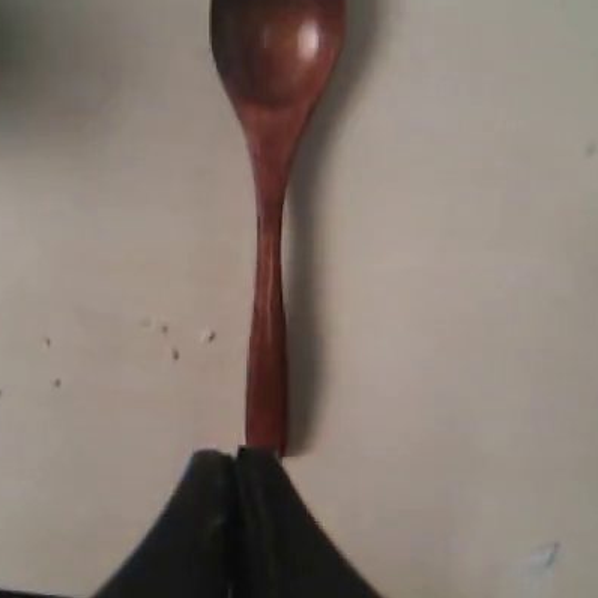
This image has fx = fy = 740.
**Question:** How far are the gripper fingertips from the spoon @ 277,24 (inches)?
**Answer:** 5.9 in

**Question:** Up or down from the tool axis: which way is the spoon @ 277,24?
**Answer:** up

